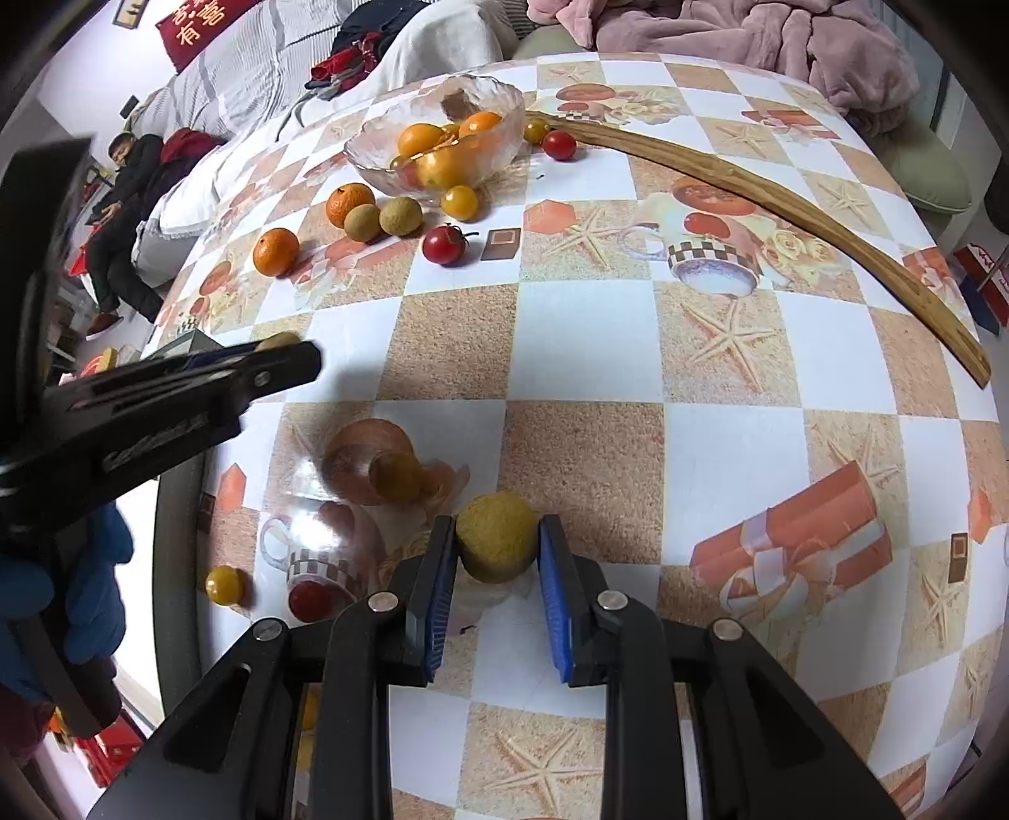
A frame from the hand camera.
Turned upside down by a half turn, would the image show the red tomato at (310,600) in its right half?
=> yes
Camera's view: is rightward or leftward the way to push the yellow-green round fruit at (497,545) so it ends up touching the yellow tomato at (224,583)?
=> leftward
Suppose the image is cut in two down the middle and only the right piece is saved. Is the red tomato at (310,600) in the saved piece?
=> no
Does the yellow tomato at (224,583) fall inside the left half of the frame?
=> yes
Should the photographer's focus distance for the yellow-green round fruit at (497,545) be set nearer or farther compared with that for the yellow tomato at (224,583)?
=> nearer
